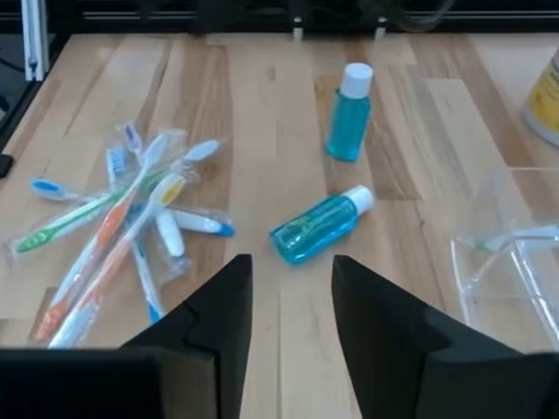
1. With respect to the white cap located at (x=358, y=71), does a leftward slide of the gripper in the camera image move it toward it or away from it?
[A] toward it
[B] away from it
[B]
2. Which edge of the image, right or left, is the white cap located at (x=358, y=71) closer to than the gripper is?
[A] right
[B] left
[A]
